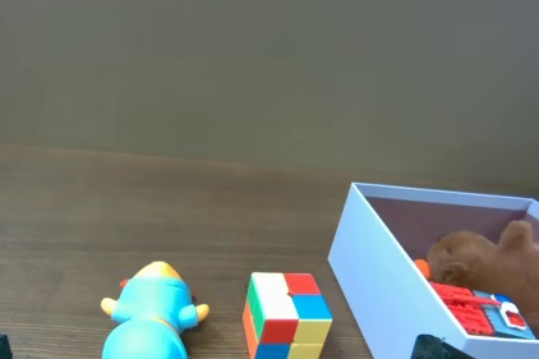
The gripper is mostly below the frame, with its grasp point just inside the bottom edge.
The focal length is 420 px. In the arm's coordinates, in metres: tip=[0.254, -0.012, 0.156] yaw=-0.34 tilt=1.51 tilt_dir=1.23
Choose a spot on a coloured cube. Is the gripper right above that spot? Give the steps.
Coloured cube: at (288, 318)
Spot straight below the gripper: below the image
Error right in the image: about 0.065 m
Error up in the image: about 0.141 m
Image right, in the arm's axes = (cos(yaw), sin(yaw)) = (cos(-0.34), sin(-0.34)) = (0.943, -0.333)
Image up, in the arm's axes = (-sin(yaw), cos(yaw)) = (0.333, 0.943)
Move = error right * image right + error up * image up = 0.065 * (0.943, -0.333) + 0.141 * (0.333, 0.943) = (0.108, 0.111) m
Goal = tip + move = (0.254, -0.012) + (0.108, 0.111) = (0.362, 0.099) m
Length of the move = sqrt(0.108^2 + 0.111^2) = 0.155 m
Lined up (within 0.02 m)? 0.155 >= 0.02, so no
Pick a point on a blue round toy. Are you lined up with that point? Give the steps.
Blue round toy: at (146, 349)
Spot straight below the gripper: below the image
Error right in the image: about -0.026 m
Error up in the image: about 0.109 m
Image right, in the arm's axes = (cos(yaw), sin(yaw)) = (cos(-0.34), sin(-0.34)) = (0.943, -0.333)
Image up, in the arm's axes = (-sin(yaw), cos(yaw)) = (0.333, 0.943)
Move = error right * image right + error up * image up = -0.026 * (0.943, -0.333) + 0.109 * (0.333, 0.943) = (0.012, 0.111) m
Goal = tip + move = (0.254, -0.012) + (0.012, 0.111) = (0.266, 0.099) m
Length of the move = sqrt(0.012^2 + 0.111^2) = 0.112 m
Lined up (within 0.02 m)? 0.112 >= 0.02, so no
